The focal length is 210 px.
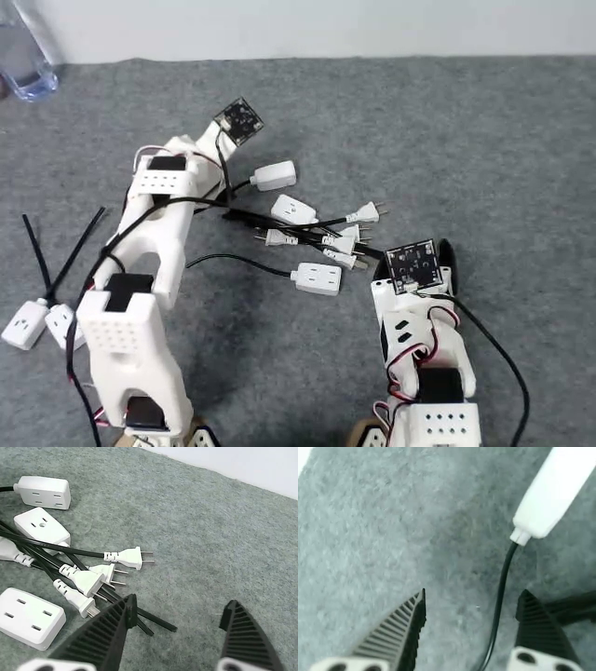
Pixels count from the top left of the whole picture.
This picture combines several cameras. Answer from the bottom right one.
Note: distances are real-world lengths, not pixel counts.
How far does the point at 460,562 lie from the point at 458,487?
0.06 m

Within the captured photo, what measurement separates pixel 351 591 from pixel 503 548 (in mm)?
142

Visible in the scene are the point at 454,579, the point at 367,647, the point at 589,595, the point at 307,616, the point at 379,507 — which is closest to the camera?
the point at 367,647

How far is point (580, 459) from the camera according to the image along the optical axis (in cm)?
9.3

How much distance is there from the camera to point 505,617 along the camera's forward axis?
0.14 m

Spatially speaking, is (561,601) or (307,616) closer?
(561,601)

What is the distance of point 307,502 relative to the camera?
0.22 metres

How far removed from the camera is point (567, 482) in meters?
0.10

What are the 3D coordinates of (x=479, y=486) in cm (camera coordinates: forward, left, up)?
(15.2, -2.4, 5.3)

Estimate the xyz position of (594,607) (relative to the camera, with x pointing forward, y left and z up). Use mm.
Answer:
(117, -83, -26)

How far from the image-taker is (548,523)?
10.4 centimetres

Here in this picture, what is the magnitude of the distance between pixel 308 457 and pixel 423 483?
0.493ft

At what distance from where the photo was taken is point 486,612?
5.74 inches

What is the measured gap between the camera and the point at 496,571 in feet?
0.47

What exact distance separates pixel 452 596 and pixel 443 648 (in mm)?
39

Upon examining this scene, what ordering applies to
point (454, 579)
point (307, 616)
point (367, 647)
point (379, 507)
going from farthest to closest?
point (307, 616)
point (379, 507)
point (454, 579)
point (367, 647)

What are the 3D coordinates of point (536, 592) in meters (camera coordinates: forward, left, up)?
(0.134, -0.057, -0.021)

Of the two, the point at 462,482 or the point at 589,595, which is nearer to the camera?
the point at 589,595

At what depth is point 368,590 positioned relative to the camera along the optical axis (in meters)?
0.19

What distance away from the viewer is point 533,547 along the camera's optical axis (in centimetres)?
13.6

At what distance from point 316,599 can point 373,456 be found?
0.15 metres

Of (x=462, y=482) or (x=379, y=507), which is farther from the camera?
(x=379, y=507)

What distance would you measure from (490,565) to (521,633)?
0.208 feet
